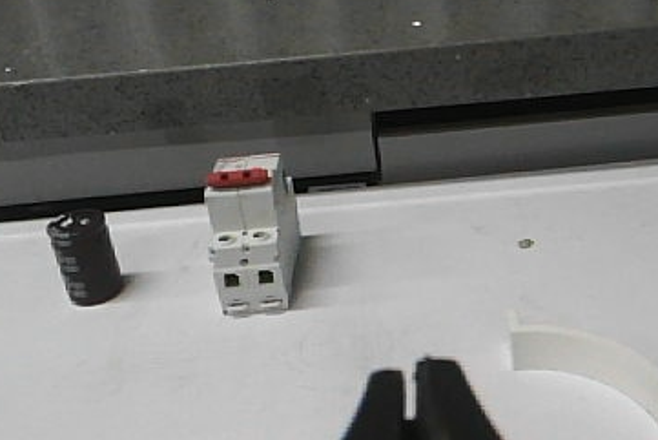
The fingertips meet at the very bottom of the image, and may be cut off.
1. Should the end effector go left or right so it's aligned with the small black cylinder?
(a) left
(b) right
(a) left
2. How far must you still advance to be level with the small black cylinder?
(a) 0.198 m
(b) 0.581 m
(c) 0.339 m
(c) 0.339 m
